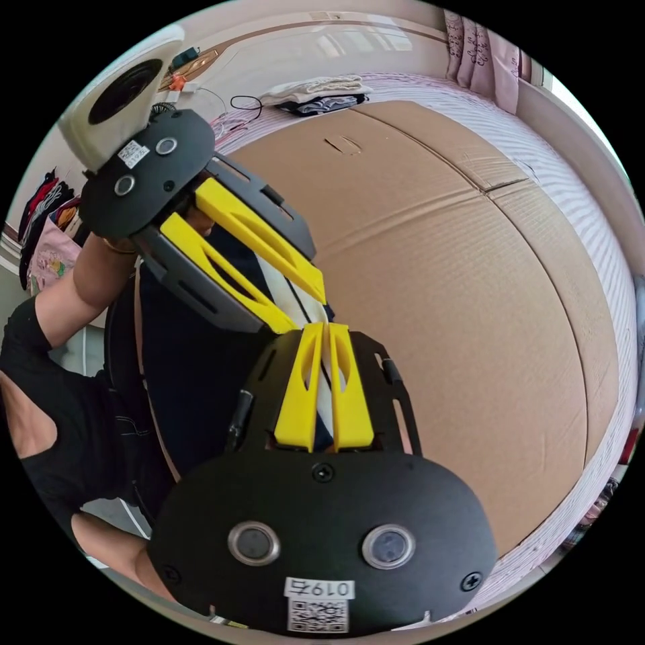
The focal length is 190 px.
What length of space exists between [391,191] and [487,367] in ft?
1.771

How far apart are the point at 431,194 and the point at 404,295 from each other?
1.212ft

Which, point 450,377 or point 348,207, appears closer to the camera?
point 450,377

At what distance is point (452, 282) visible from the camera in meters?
0.372

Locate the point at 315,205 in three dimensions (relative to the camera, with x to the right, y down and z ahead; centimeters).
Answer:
(-2.8, -36.2, 48.3)

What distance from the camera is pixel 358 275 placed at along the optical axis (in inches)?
16.42

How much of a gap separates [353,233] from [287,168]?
0.431 metres

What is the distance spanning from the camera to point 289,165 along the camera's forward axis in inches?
21.73

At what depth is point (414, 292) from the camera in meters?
0.386

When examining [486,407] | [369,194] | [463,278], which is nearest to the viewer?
[486,407]

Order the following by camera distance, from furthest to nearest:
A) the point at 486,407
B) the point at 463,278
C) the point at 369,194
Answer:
the point at 369,194, the point at 463,278, the point at 486,407

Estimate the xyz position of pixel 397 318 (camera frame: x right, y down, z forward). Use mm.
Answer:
(155, -22, 382)

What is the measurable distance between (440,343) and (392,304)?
135 millimetres

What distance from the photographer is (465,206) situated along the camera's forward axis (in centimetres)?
40.1

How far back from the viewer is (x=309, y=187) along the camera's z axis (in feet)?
1.656

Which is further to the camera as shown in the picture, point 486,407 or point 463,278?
point 463,278

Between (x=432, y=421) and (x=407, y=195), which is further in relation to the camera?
(x=407, y=195)

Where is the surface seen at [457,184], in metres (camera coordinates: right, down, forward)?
(0.446, -0.484, 0.419)

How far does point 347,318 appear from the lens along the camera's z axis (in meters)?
0.400

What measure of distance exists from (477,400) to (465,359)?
98mm

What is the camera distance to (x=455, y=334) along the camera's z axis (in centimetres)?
34.9

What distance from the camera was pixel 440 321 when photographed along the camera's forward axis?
0.362m

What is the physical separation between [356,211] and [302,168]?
31.9 cm
